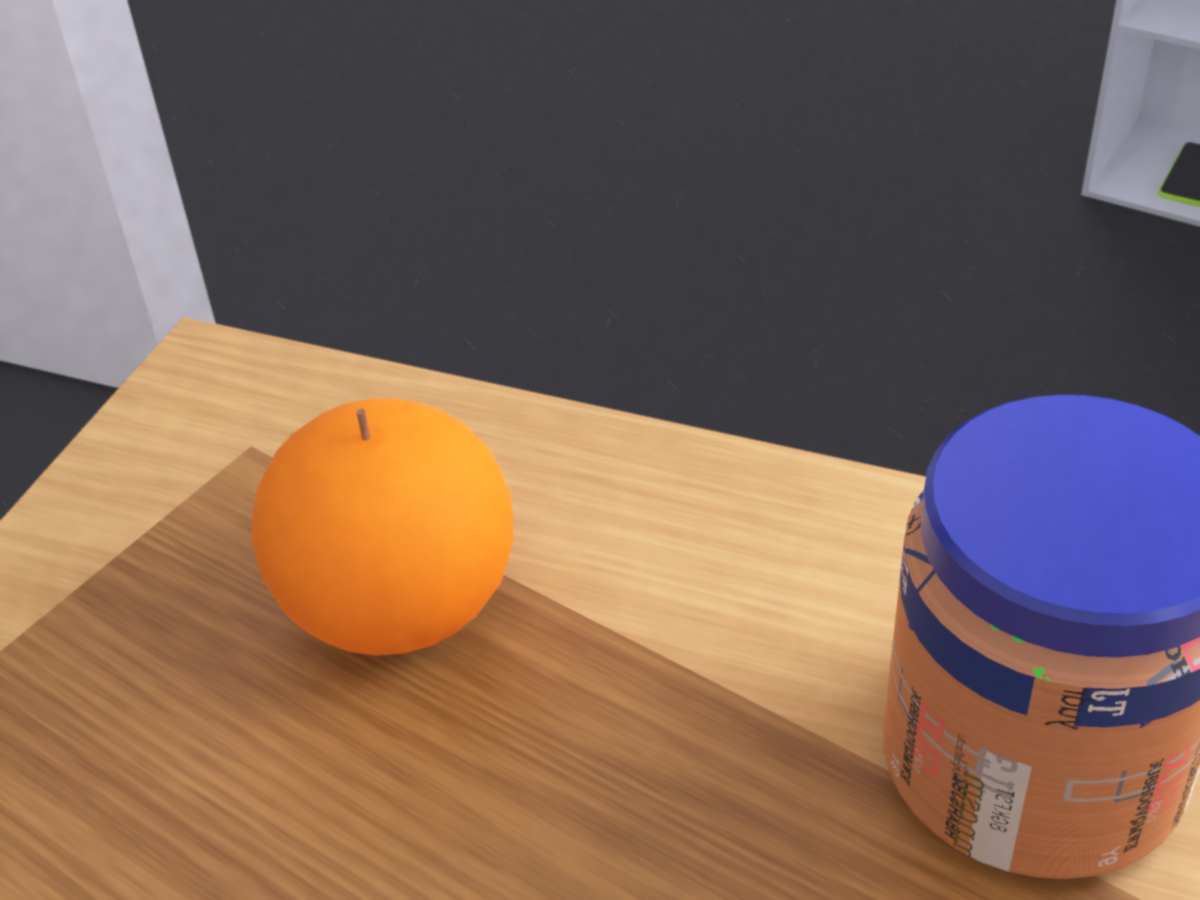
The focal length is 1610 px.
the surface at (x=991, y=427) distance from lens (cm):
40.6
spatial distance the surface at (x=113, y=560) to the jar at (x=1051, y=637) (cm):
31.4
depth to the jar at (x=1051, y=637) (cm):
36.7
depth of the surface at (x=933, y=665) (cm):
39.8
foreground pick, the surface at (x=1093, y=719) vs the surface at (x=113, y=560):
surface at (x=1093, y=719)
